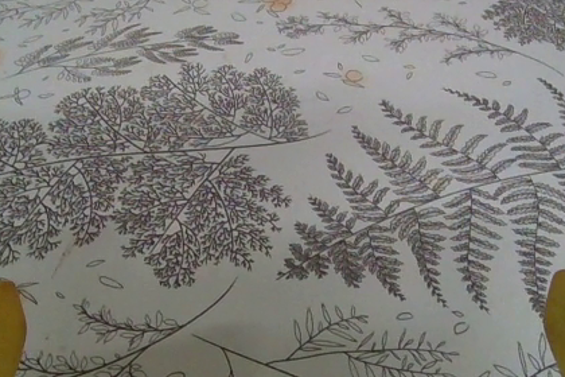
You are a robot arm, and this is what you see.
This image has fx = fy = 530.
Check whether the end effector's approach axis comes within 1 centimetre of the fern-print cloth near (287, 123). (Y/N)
N
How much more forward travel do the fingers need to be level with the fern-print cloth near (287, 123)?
0.125 metres
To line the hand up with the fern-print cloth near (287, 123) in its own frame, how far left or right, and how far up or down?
0.004 metres to the right, 0.028 metres down
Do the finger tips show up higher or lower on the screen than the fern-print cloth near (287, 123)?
lower
